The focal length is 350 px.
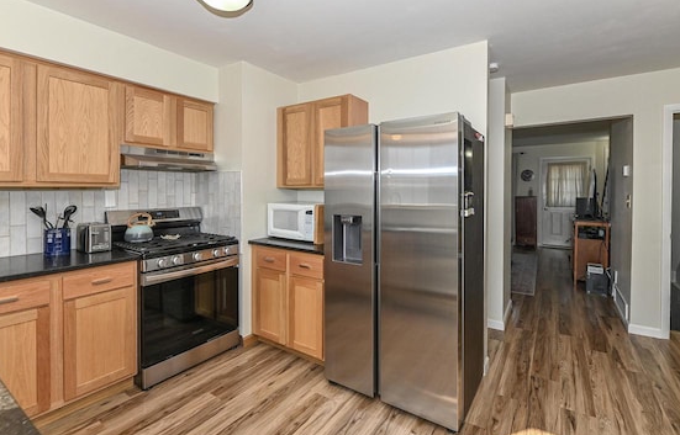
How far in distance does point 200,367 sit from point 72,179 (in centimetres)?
164

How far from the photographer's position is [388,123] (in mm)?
2195

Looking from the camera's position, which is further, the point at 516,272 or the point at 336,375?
the point at 516,272

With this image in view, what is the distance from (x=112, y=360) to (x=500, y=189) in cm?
347

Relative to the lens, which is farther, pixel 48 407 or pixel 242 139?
pixel 242 139

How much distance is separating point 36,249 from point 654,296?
521 cm

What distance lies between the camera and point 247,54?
2893 mm

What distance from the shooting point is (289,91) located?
11.6 ft

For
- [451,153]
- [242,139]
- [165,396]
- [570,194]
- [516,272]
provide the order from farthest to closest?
[570,194], [516,272], [242,139], [165,396], [451,153]

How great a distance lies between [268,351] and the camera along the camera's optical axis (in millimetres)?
3069

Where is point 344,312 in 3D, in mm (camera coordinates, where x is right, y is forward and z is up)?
(37, 2478, -660)

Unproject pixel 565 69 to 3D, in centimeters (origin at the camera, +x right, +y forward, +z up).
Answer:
(206, 314, 135)

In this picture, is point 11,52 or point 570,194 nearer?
point 11,52

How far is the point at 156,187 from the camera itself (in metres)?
3.16

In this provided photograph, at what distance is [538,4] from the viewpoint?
2046mm

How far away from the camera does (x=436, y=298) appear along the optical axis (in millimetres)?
2073

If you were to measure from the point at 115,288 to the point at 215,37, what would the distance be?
6.21 ft

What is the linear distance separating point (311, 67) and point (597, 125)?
4.55 m

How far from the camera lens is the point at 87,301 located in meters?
2.22

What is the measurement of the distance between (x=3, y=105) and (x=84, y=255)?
1.02m

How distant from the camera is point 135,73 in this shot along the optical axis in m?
2.66

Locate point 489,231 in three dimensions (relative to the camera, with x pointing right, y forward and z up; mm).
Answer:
(1495, 3498, -132)

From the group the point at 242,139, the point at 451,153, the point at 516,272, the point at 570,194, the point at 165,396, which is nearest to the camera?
the point at 451,153
